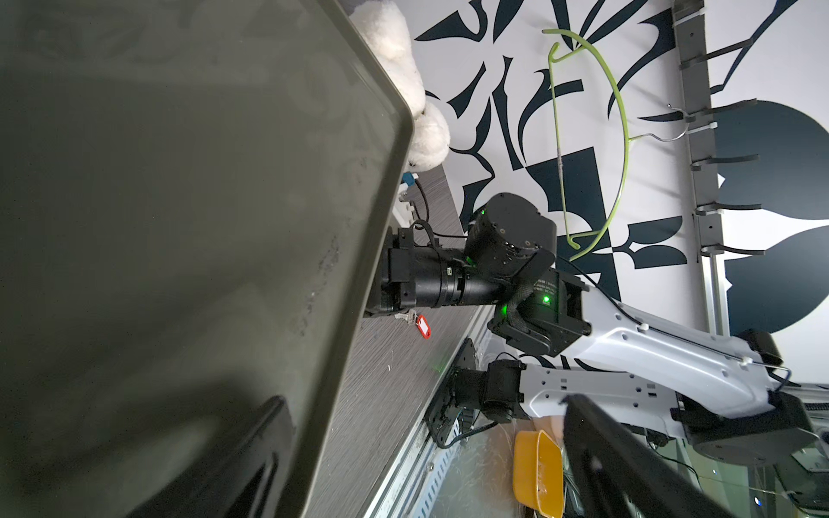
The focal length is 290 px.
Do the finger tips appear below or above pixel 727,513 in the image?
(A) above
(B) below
A
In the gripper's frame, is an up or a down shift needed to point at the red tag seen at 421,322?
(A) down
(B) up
A
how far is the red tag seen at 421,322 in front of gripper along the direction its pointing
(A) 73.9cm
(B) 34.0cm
B
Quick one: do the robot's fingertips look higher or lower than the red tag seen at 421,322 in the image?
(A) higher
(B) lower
B
